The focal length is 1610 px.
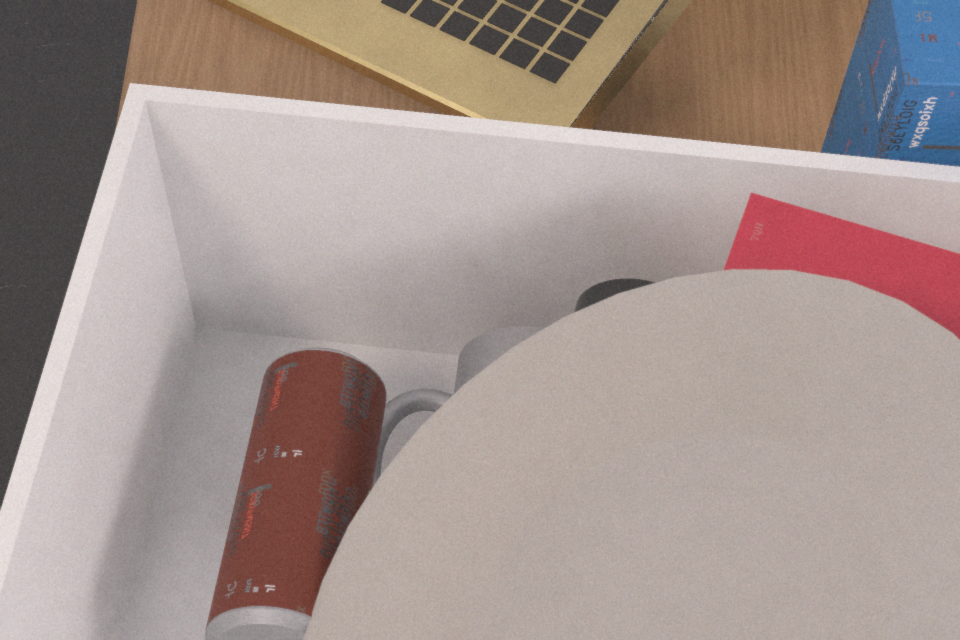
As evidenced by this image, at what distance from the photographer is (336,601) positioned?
588 millimetres

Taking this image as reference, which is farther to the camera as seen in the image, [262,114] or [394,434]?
[394,434]

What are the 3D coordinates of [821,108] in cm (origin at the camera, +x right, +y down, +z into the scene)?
(18.5, -11.5, 87.3)

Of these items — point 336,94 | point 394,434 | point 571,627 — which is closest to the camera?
point 571,627

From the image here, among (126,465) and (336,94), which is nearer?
(126,465)

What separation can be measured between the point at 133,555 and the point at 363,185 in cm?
19.2

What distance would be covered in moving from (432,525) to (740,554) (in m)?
0.123

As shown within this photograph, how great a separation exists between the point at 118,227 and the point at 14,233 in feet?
3.894

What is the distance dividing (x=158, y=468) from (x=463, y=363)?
0.487ft

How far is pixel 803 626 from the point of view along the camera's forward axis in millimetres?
503

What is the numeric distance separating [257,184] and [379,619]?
201mm

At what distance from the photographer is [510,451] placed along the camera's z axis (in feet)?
1.972

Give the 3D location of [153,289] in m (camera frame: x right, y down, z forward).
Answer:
(-0.140, -0.013, 0.689)

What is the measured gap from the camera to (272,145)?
0.658m

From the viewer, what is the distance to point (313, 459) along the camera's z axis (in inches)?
24.81

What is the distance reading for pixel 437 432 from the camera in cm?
61.3

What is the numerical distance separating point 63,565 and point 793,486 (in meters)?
0.268

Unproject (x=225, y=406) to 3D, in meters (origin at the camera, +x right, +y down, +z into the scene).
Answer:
(-0.120, 0.041, 0.758)

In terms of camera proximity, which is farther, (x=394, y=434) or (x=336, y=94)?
(x=336, y=94)

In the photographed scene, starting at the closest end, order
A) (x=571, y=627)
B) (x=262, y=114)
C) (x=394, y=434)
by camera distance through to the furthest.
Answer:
(x=571, y=627), (x=262, y=114), (x=394, y=434)

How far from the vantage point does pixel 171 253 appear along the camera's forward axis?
0.715m

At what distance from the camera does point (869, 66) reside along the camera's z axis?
672 millimetres

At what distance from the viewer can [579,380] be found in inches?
23.63
